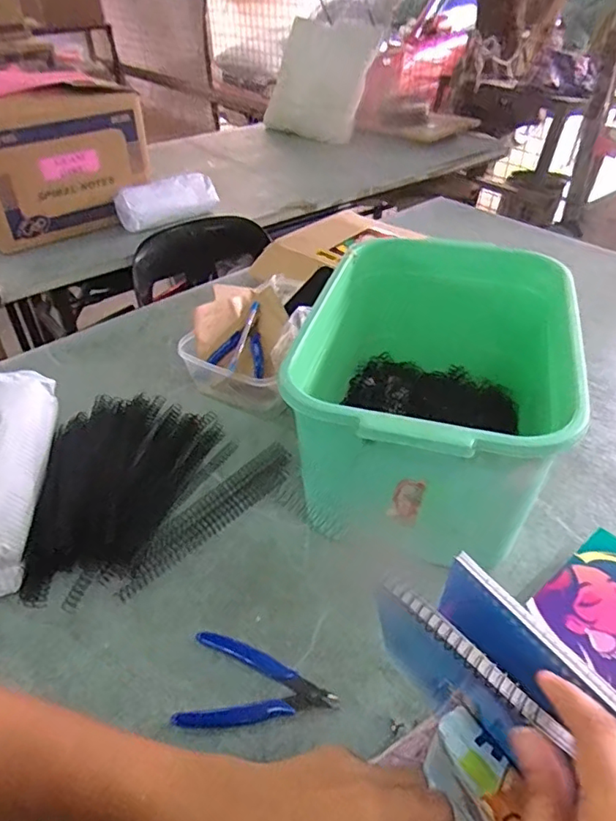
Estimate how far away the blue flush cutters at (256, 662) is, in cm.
43.4
